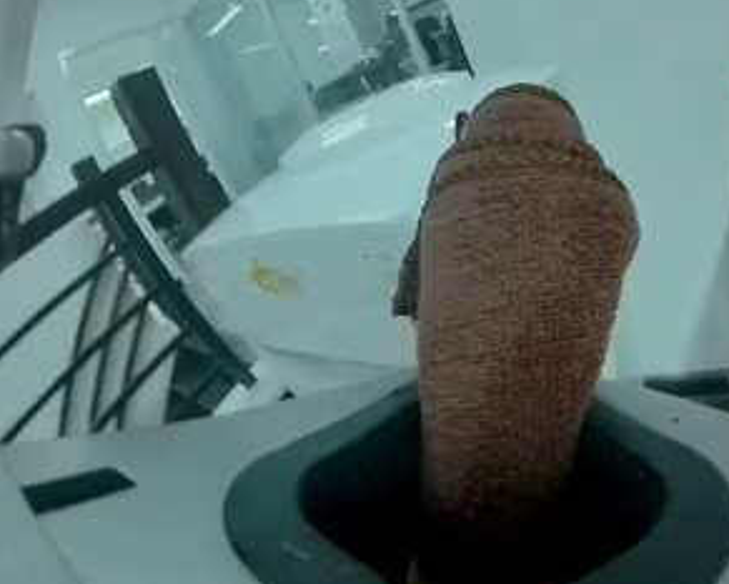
The depth gap between the brown cloth seen at (519, 266) and the farther spot at (717, 266) is 37.9 centimeters.
Compared with the spot at (612, 48), the spot at (447, 66) is farther from the lens by 264.3 centimeters.
The spot at (141, 114) has a depth from the camera of 119.4 centimeters.
Of the spot at (675, 41) and the spot at (710, 131), the more remote from the camera is the spot at (710, 131).
The distance separating the spot at (710, 131) and the brown cloth seen at (519, 266) is roughly 52.8 centimeters.
